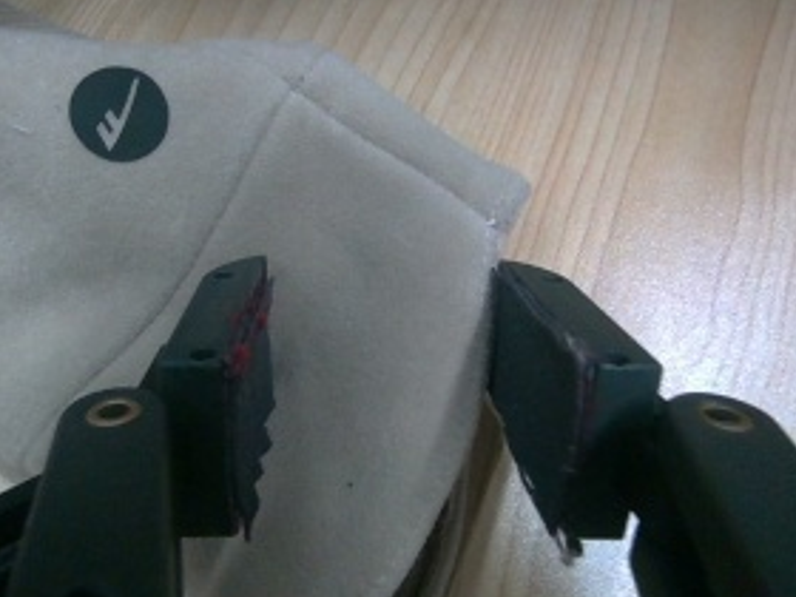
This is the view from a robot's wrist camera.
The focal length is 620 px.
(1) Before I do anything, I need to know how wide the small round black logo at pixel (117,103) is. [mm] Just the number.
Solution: 19
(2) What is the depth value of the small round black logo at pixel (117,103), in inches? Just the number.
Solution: 4.9
